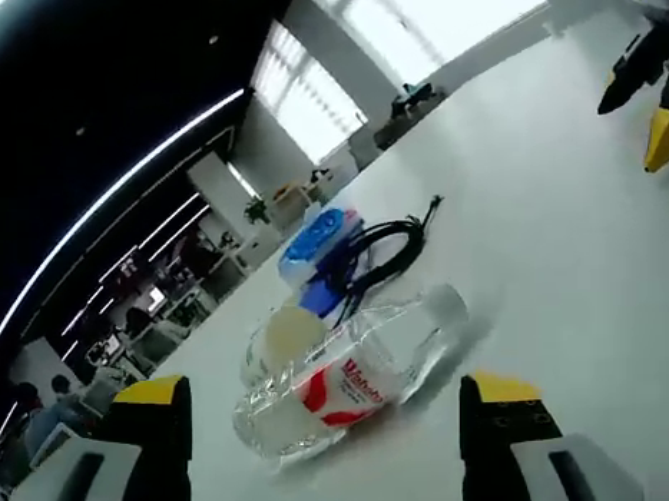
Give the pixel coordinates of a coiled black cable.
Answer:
[384,252]

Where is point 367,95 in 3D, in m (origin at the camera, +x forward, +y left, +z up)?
(3.133, -0.380, 1.782)

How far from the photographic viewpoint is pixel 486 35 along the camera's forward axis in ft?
5.221

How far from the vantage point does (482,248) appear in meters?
0.252

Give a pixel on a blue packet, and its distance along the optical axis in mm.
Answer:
(317, 242), 463 mm

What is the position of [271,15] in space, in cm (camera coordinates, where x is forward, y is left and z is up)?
(316.6, 88.0, 324.0)

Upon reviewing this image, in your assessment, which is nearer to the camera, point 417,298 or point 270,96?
point 417,298

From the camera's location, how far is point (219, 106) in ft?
14.506

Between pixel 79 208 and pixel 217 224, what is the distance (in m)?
2.730

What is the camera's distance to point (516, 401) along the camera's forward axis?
7.6cm

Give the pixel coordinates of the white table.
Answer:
(596, 278)

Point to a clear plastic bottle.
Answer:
(345, 378)

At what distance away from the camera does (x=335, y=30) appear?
2.687 metres

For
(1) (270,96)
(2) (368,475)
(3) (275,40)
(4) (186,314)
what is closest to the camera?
(2) (368,475)

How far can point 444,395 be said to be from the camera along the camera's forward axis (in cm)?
16.0

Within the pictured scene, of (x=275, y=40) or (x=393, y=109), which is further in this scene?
(x=275, y=40)

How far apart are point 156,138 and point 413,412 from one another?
5.126 meters

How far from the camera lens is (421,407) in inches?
6.48

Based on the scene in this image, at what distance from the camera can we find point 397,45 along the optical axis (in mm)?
2303

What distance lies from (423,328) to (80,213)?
16.083 ft

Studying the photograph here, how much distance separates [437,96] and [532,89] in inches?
77.55
